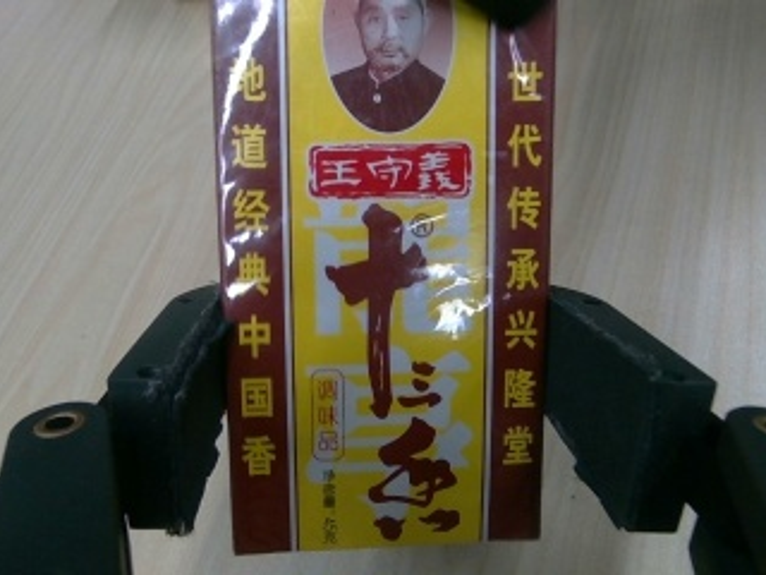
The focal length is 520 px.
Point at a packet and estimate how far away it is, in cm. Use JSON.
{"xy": [384, 176], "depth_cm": 8.4}
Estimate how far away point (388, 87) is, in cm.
8.3
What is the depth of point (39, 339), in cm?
23.1
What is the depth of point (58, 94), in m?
0.33
